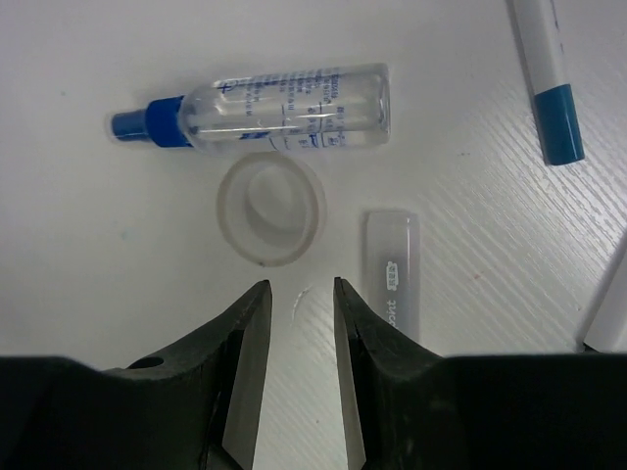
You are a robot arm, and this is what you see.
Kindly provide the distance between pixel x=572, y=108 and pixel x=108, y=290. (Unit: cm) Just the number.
24.3
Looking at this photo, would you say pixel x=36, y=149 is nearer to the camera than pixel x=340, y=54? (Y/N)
N.
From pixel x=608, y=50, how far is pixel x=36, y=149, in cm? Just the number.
27.9
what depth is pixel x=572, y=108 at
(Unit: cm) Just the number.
14.6
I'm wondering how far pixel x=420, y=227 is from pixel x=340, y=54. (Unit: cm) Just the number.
8.4
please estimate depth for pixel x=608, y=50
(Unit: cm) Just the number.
14.6
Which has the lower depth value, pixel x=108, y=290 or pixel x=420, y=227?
pixel x=420, y=227
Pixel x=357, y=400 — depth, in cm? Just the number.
7.1
